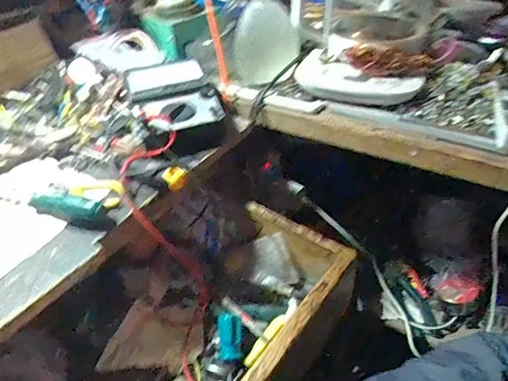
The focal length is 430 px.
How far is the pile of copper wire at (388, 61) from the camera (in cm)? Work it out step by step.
Opposite edges: (342, 52), (434, 64)
True size ≈ 12.1 cm
Apparent size = √((434 - 342)² + (64 - 52)²) = 93 px
Distance from the camera = focal length · true size / apparent size = 430 · 12.1 / 93 = 55.9 cm
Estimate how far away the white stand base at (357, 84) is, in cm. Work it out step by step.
Opposite edges: (297, 66), (412, 97)
True size ≈ 16.0 cm
Apparent size = √((412 - 297)² + (97 - 66)²) = 119 px
Distance from the camera = focal length · true size / apparent size = 430 · 16.0 / 119 = 57.8 cm
